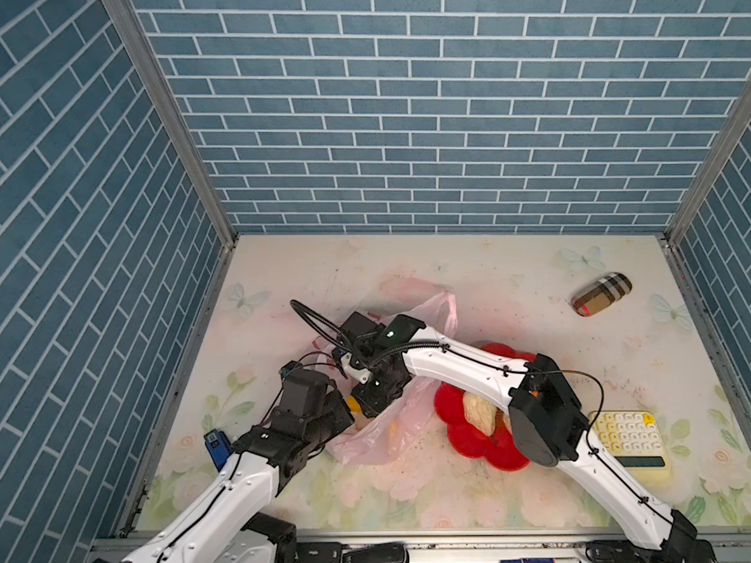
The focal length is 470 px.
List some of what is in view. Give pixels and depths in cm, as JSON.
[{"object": "plaid glasses case", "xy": [612, 286], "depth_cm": 109.2}]
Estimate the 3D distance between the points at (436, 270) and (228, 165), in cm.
55.3
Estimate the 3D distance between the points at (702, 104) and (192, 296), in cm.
121.6
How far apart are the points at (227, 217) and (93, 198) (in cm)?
45.6
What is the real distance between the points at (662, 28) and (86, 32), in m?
1.00
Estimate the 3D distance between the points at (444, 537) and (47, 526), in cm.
59.6
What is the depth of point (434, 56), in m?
0.91
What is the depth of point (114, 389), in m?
0.82
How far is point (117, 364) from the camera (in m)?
0.83
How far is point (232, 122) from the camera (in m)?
1.01
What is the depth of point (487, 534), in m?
0.80
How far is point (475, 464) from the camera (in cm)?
85.7
